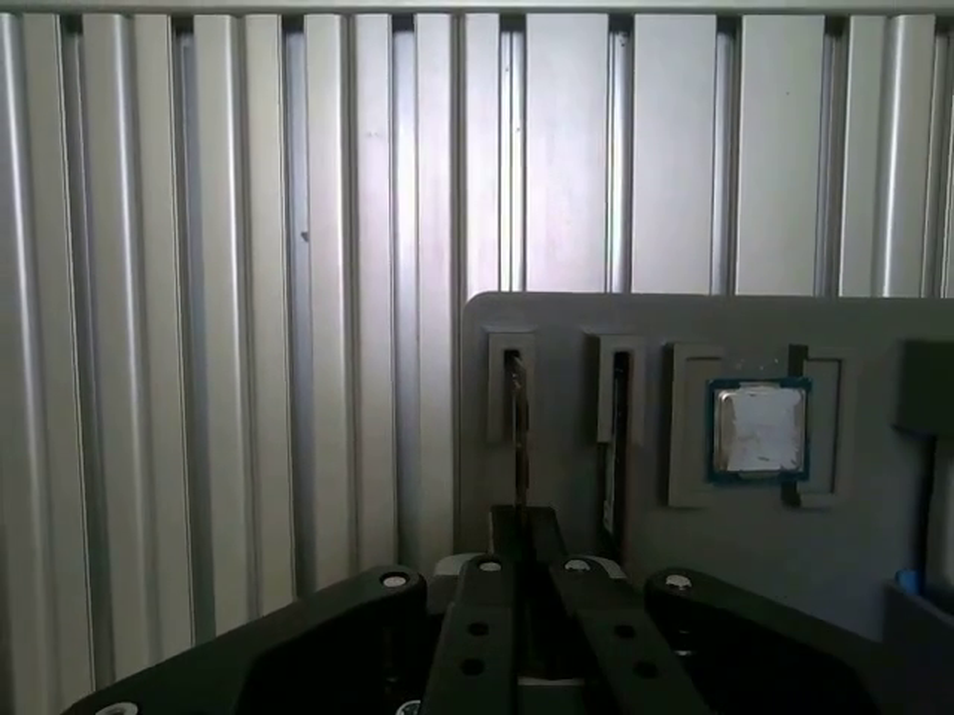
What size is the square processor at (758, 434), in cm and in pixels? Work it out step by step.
Real span ~ 3.6 cm
Endpoints: (758, 380), (758, 481)
Span in pixels = 481 - 380 = 101 px
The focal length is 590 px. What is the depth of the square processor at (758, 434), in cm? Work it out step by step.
Depth = focal length * real span / span in pixels = 590 * 3.6 / 101 = 21.0 cm
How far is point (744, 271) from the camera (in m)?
0.217
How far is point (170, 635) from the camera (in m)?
0.227
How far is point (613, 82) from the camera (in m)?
0.212
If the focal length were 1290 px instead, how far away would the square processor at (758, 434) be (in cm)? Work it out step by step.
Depth = focal length * real span / span in pixels = 1290 * 3.6 / 101 = 46.0 cm
